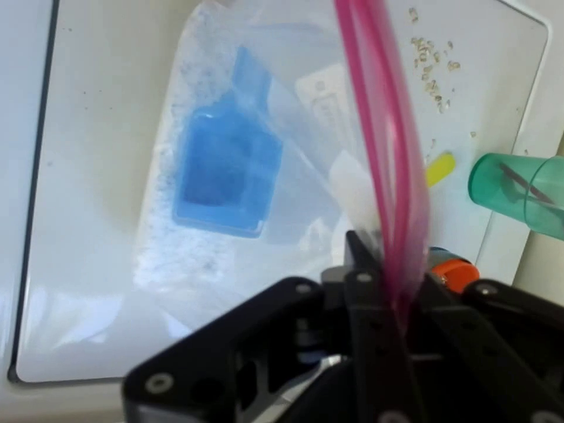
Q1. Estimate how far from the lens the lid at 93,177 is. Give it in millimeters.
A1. About 338 mm

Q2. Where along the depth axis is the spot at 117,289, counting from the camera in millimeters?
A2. About 368 mm

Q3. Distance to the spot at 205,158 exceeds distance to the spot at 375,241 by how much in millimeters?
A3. About 202 mm

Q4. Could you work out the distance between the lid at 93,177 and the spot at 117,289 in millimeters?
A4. About 98 mm

